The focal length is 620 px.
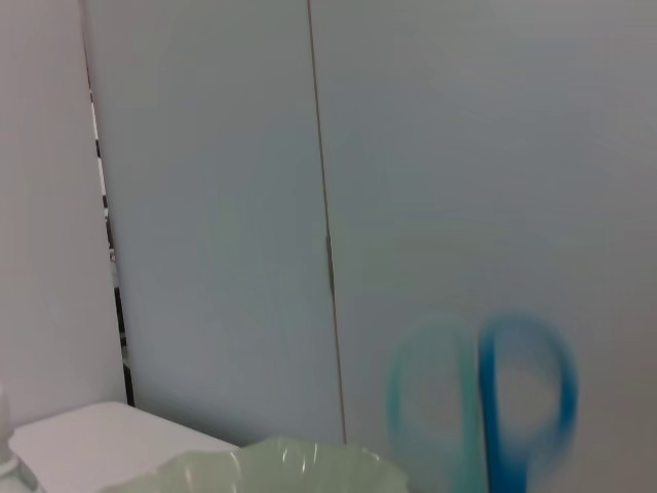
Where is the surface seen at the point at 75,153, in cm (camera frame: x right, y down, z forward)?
(-30.7, -11.1, 73.9)

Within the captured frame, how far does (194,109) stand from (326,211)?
20.2 centimetres

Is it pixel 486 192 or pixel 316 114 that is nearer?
pixel 486 192

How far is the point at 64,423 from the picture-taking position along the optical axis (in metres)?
0.706

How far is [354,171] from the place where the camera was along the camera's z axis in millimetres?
470

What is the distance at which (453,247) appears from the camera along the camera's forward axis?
0.415m

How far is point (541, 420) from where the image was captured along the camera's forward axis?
1.262 feet

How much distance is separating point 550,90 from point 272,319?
1.031ft

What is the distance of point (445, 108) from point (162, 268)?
404 mm

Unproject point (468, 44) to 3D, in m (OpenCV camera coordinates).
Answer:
(0.083, -0.127, 0.391)

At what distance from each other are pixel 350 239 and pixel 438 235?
84 mm

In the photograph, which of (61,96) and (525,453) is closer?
(525,453)

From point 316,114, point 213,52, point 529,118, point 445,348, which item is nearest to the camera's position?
point 529,118

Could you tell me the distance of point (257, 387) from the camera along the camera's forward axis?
59.4cm

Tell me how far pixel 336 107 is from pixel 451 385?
0.730 ft

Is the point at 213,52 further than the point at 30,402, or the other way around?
the point at 30,402

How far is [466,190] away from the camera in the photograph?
40.3 centimetres

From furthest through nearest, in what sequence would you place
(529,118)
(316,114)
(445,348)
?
(316,114)
(445,348)
(529,118)

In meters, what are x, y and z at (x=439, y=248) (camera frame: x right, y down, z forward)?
(0.071, 0.000, 0.423)

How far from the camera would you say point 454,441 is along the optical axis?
0.434 metres

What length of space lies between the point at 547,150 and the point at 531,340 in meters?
0.115

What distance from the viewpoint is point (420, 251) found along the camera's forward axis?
435 mm

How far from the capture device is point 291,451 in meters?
0.461
